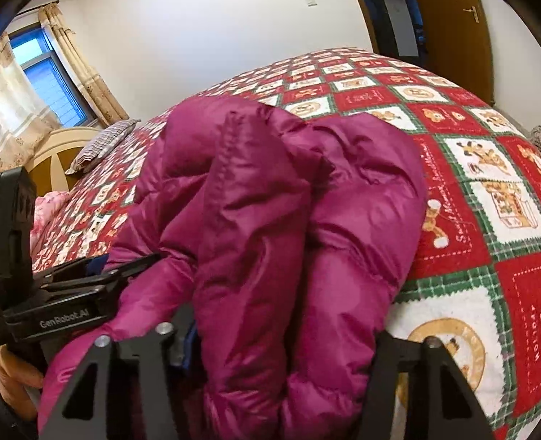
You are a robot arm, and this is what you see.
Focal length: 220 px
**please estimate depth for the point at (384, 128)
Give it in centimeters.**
about 11 cm

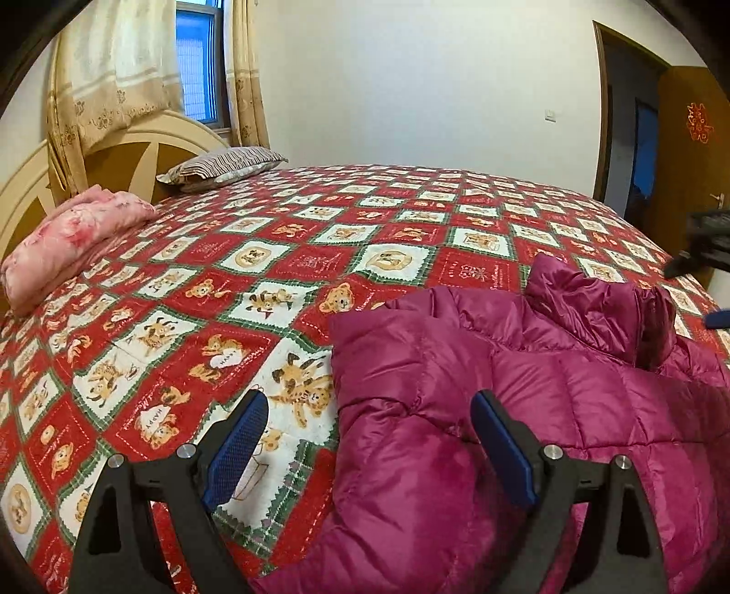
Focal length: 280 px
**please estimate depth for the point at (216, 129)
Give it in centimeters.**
about 126 cm

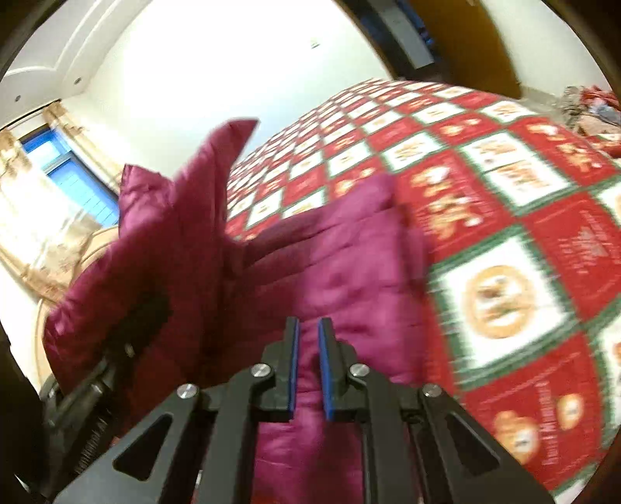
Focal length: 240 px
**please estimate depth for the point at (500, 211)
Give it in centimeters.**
about 14 cm

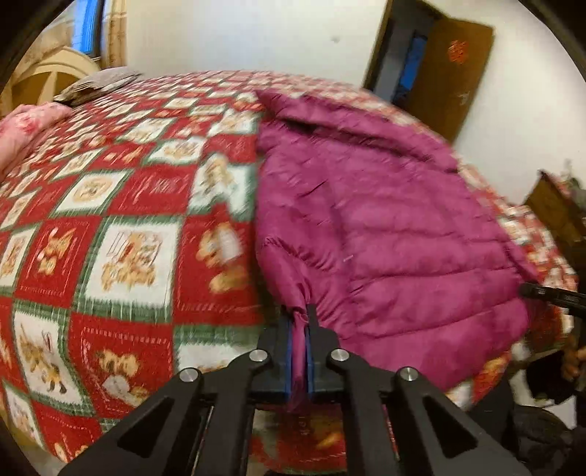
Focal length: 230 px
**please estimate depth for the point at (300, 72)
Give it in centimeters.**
about 176 cm

